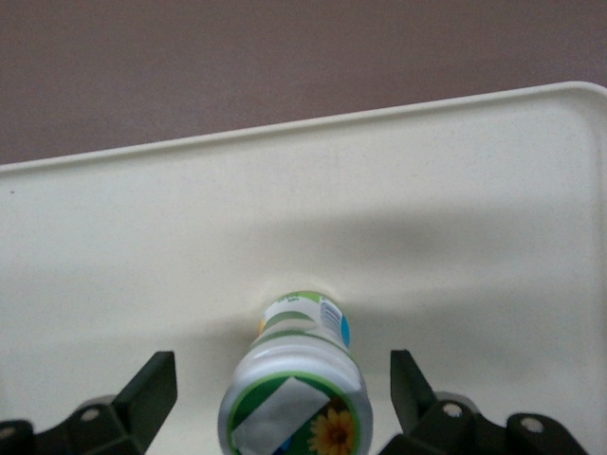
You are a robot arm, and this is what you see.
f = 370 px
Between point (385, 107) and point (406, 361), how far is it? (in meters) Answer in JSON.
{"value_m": 0.130}

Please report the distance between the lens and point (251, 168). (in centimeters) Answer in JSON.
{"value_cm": 19.9}

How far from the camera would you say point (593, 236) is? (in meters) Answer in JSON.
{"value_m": 0.197}

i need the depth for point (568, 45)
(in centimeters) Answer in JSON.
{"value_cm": 18.7}

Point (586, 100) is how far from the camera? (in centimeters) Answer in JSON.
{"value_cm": 18.6}

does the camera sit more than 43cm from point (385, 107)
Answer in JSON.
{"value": false}

